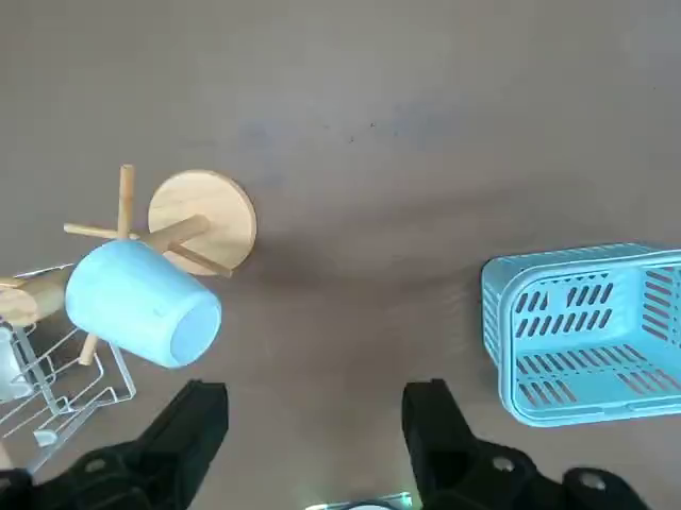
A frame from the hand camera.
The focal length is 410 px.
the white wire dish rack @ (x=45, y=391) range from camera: 25 in.
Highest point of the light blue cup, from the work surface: 13 in.
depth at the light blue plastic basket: 24 in.
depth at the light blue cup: 11 in.
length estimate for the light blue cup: 4 in.
